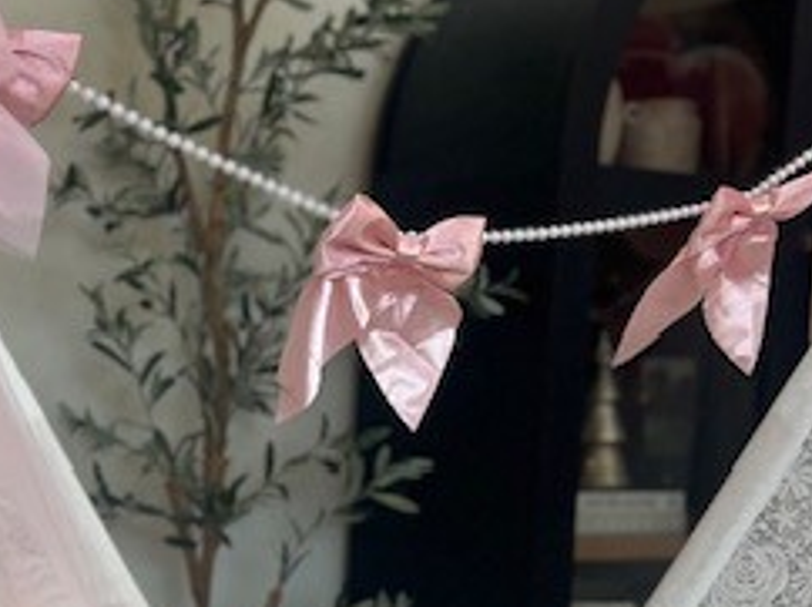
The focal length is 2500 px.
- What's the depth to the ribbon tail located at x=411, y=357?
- Roughly 1.61 meters
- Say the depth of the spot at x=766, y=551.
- Roughly 1.80 meters
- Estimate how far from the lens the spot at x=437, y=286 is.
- Roughly 1.60 meters
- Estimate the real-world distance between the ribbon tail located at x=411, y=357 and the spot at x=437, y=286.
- Roughly 0.05 meters
